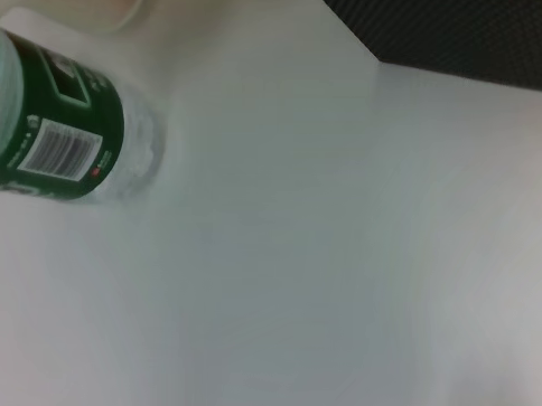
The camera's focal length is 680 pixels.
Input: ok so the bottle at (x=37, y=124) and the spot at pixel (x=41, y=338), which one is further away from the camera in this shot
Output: The spot at pixel (x=41, y=338).
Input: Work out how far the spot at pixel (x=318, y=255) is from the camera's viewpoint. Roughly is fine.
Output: 266 mm.
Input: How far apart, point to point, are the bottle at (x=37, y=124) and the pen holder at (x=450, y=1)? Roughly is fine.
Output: 147 mm.
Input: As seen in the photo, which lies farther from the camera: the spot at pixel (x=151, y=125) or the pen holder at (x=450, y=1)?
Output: The spot at pixel (x=151, y=125).
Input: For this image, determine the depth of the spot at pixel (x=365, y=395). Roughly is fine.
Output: 250 mm.
